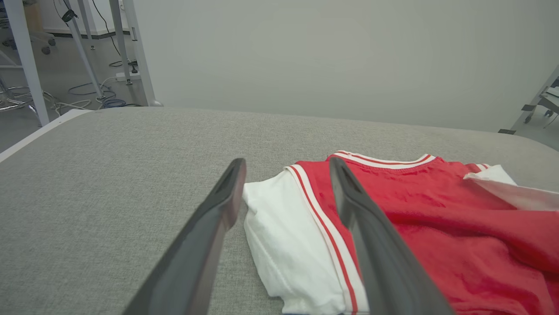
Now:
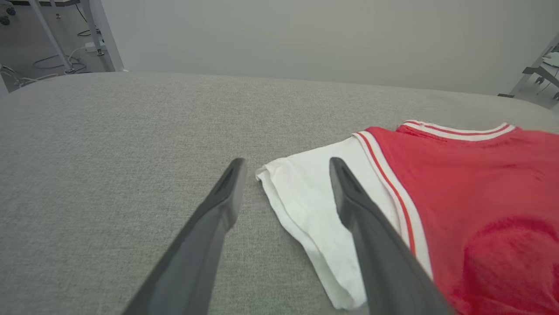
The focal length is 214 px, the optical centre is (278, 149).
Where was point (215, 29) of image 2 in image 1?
[237, 70]
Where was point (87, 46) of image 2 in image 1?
[117, 75]
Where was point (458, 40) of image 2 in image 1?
[456, 81]
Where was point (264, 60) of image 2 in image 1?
[279, 96]
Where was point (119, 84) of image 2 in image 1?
[159, 118]
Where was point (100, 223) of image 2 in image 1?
[154, 233]
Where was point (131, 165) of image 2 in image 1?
[175, 188]
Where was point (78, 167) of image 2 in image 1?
[134, 188]
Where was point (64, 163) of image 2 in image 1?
[122, 184]
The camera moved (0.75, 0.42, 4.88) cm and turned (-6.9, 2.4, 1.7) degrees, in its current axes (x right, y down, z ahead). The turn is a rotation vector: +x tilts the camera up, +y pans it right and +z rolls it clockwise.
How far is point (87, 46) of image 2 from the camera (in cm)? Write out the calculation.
Match in image 1: (117, 75)
Lens distortion: too large to triangulate
Estimated depth ≈ 127.8 cm
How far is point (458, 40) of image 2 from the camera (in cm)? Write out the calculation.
Match in image 1: (456, 81)
Lens distortion: too large to triangulate
Estimated depth ≈ 54.2 cm
